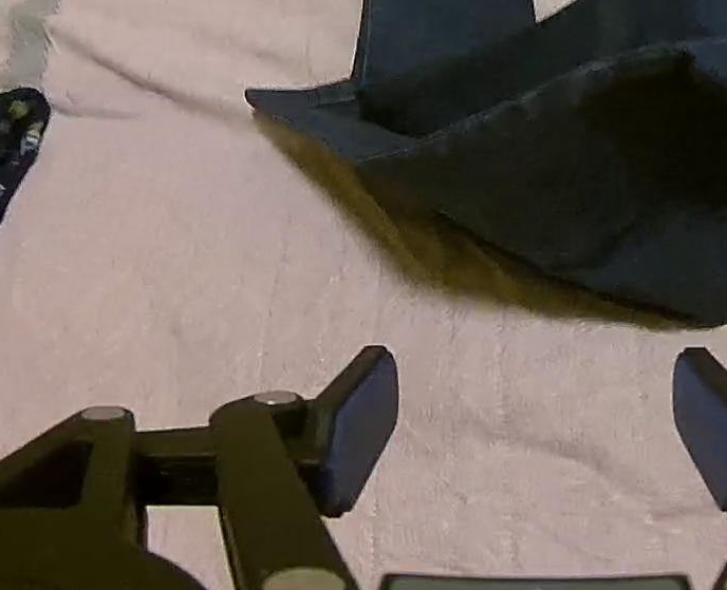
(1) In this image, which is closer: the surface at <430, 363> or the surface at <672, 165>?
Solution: the surface at <672, 165>
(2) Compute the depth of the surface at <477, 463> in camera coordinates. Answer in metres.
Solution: 0.39 meters
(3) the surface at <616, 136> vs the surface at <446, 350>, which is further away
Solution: the surface at <446, 350>
